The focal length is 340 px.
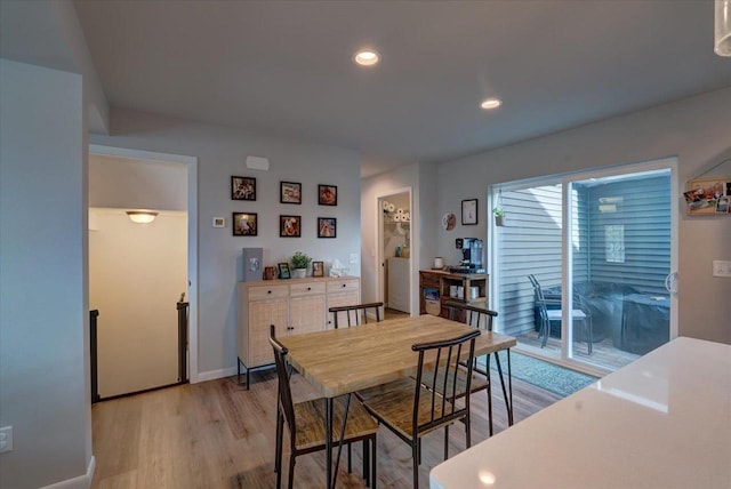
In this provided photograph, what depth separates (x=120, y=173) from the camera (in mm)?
3635

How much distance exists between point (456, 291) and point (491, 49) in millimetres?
2943

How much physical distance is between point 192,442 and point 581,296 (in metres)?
3.86

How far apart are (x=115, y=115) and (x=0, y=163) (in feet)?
4.81

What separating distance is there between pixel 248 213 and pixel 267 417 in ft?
6.59

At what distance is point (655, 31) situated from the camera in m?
1.88

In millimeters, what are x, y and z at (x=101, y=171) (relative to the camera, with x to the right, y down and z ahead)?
(-2771, -760, 3533)

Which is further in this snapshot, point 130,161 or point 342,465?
point 130,161

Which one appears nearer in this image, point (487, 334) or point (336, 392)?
point (336, 392)

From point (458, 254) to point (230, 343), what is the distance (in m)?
3.12

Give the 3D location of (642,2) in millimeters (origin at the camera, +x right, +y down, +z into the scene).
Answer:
(1362, -1188, 1658)

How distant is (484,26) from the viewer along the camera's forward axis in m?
1.84

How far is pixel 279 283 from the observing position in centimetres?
335

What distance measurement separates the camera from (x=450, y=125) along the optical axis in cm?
340

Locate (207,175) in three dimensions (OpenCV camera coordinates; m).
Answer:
(-1.59, -0.69, 3.38)

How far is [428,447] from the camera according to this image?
2.25 metres

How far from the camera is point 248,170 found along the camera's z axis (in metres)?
3.61

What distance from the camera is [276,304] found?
10.9 ft

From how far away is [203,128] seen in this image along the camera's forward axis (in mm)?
3367

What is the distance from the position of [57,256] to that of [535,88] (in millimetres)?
3306

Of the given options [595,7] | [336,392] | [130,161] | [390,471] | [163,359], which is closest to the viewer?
[336,392]

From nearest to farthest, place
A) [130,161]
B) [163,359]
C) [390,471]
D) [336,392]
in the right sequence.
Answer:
[336,392]
[390,471]
[130,161]
[163,359]

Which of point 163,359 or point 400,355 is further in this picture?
point 163,359
